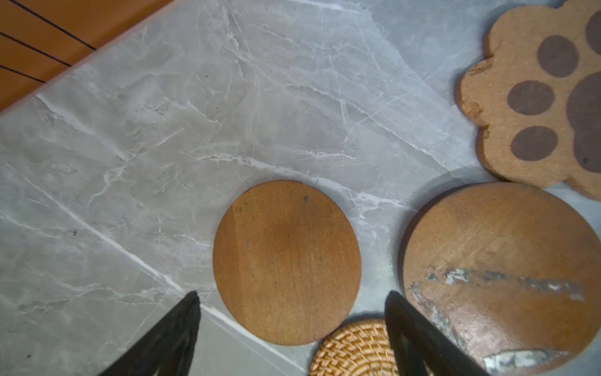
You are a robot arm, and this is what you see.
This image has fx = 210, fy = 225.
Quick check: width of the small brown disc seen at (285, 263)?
roughly 10.9 cm
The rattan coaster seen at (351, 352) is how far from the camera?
roughly 14.8 cm
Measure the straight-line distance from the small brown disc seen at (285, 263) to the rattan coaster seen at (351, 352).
roughly 7.3 cm
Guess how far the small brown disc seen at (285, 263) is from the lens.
roughly 15.2 cm
